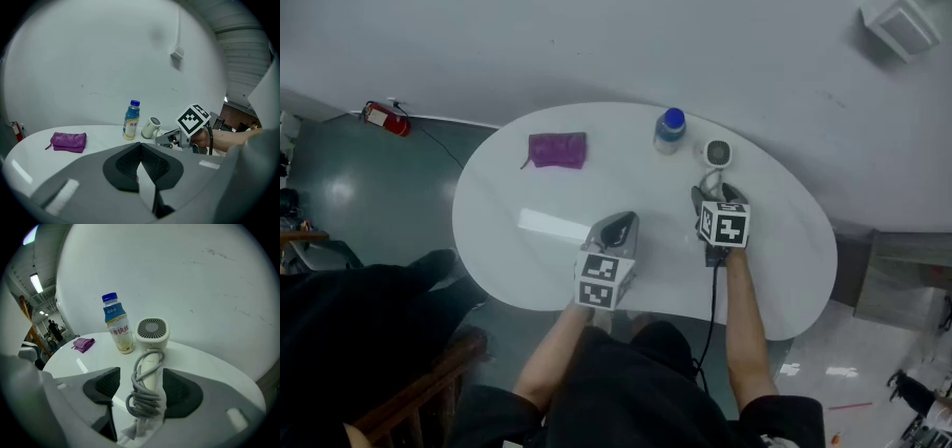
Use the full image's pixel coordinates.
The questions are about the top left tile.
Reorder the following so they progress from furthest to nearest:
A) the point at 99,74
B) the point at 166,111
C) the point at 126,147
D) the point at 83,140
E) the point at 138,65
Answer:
the point at 166,111, the point at 138,65, the point at 99,74, the point at 83,140, the point at 126,147

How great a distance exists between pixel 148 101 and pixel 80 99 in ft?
1.404

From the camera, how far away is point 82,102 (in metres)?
0.325

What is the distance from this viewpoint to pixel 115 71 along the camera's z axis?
0.321 m

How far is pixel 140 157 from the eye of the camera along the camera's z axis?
0.098m

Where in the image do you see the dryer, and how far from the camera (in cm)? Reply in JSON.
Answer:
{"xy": [150, 127], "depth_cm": 32.3}

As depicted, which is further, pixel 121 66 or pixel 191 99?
pixel 191 99

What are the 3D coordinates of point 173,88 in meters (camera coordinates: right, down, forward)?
(0.255, -0.170, 0.448)

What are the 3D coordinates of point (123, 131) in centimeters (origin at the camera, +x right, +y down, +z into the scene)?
(-8.3, 10.7, 32.6)

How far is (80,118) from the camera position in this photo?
0.347 metres

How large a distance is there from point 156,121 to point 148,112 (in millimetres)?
133

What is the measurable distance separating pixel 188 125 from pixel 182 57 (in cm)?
47.8

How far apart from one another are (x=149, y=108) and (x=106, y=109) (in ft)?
0.936

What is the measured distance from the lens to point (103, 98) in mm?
354

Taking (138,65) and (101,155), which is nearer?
(101,155)

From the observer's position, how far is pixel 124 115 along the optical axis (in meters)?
0.420

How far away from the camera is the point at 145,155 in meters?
0.088

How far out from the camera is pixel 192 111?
6.11 inches
